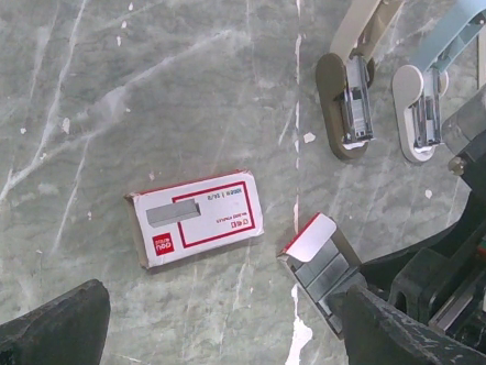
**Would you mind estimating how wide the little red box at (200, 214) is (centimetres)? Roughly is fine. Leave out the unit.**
4

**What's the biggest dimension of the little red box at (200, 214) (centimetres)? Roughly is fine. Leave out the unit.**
7

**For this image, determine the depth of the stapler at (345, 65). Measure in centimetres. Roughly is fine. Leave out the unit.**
28

